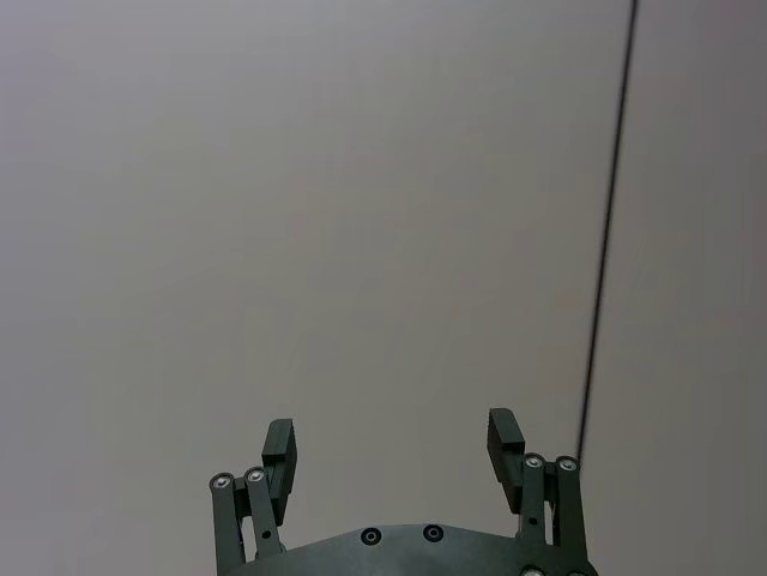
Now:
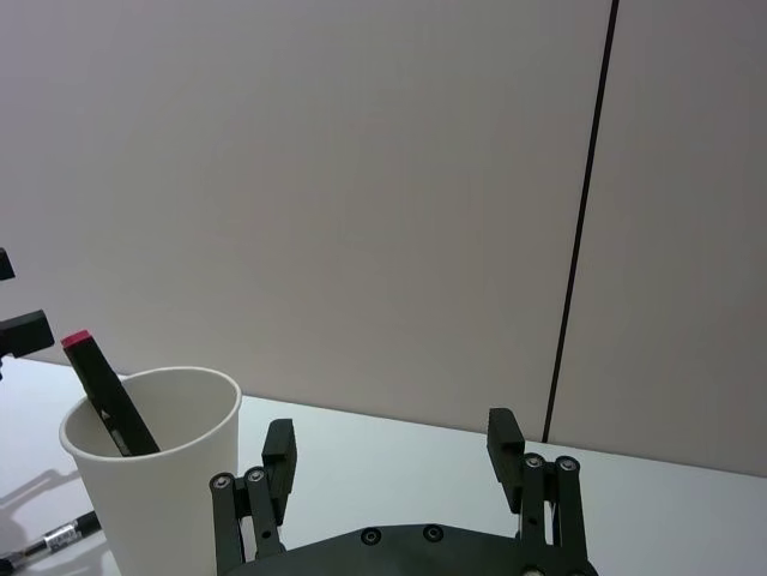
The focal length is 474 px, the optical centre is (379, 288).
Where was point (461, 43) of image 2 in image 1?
[466, 253]
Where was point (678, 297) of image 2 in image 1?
[690, 534]
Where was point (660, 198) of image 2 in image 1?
[665, 425]
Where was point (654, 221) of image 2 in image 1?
[661, 449]
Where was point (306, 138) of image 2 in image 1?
[277, 330]
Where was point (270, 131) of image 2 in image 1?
[233, 318]
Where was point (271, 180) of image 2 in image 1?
[224, 374]
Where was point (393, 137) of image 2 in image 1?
[383, 339]
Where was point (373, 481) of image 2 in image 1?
out of view
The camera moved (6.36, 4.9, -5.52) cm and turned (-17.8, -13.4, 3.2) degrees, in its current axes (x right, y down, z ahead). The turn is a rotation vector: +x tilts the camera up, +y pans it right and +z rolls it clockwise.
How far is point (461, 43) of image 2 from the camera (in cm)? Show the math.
Same point in image 1: (466, 253)
Lens distortion: small
With the camera's turn undone = (466, 253) rotated by (17.8, 13.4, -3.2) degrees = (594, 77)
Parallax in x = 594 - 461 = 133 px
Pixels from centre = 594 - 379 = 215 px
Depth = (focal length * move right - pixels from centre * move ahead) / parallax = (474 * 6.36 - 215 * (-5.52)) / 133 = (3014.64 - (-1186.8)) / 133 = 4201.44 / 133 = 31.6 cm
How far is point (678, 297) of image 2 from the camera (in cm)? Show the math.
Same point in image 1: (690, 534)
Lens distortion: small
With the camera's turn undone = (690, 534) rotated by (17.8, 13.4, -3.2) degrees = (843, 376)
Parallax in x = 843 - 678 = 165 px
Pixels from centre = 843 - 379 = 464 px
Depth = (focal length * move right - pixels from centre * move ahead) / parallax = (474 * 6.36 - 464 * (-5.52)) / 165 = (3014.64 - (-2561.28)) / 165 = 5575.92 / 165 = 33.8 cm
